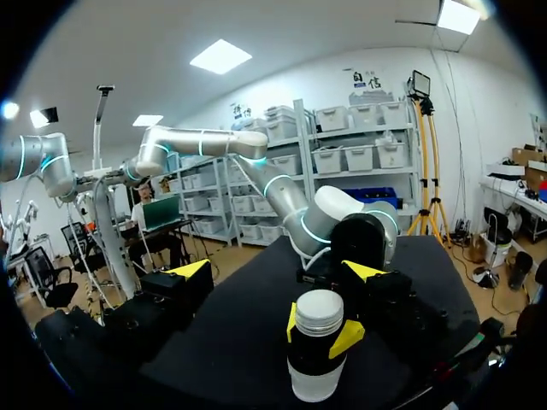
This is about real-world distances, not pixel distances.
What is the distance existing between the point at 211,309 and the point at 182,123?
4.270 meters

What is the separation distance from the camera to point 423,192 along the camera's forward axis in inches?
49.59

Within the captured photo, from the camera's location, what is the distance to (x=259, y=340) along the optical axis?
0.271m

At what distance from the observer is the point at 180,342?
0.251m

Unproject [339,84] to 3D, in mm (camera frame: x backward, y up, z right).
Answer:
(-1866, 1495, 798)

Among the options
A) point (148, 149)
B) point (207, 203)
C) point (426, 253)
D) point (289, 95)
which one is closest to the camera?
point (426, 253)

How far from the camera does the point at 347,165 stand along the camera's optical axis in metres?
1.668

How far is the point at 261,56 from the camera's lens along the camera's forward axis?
1816mm

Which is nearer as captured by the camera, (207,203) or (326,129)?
(326,129)

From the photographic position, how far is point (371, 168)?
148.3cm

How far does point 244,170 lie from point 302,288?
0.421m

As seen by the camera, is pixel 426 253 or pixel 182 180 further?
pixel 182 180

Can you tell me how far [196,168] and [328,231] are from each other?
10.254 ft

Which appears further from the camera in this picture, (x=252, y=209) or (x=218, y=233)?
(x=218, y=233)

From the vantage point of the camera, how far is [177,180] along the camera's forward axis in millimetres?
2952

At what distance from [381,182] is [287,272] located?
73.90 inches

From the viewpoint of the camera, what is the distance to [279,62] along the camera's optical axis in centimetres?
198.9

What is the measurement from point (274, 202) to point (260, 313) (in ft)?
0.951

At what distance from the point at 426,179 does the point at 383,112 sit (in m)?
0.745

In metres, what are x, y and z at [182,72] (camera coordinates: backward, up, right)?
(-1.780, 1.814, -1.335)

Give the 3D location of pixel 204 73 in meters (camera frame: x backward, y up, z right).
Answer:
(-1.962, 1.856, -1.053)

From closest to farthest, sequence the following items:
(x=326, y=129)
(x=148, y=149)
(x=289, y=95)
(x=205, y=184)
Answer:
1. (x=148, y=149)
2. (x=326, y=129)
3. (x=289, y=95)
4. (x=205, y=184)

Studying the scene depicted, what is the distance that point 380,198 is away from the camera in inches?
61.27
